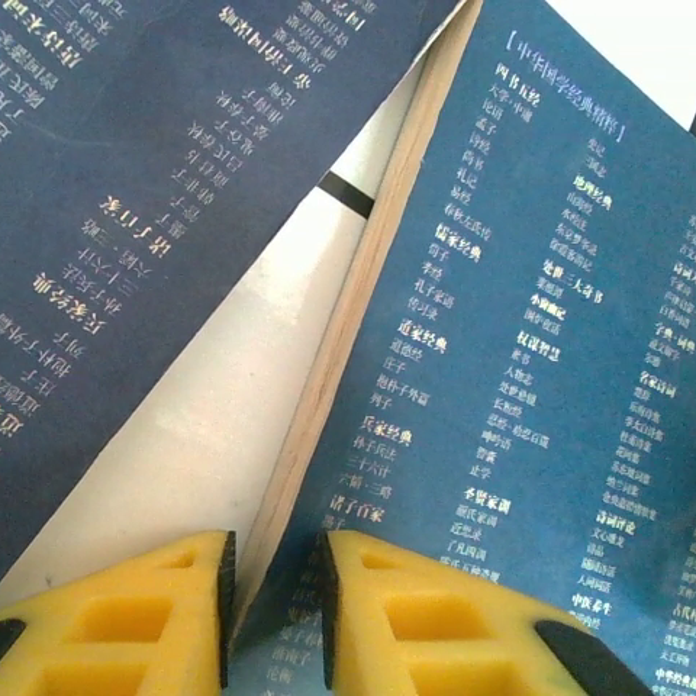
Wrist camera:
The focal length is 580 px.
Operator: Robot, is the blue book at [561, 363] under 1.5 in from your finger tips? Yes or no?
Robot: No.
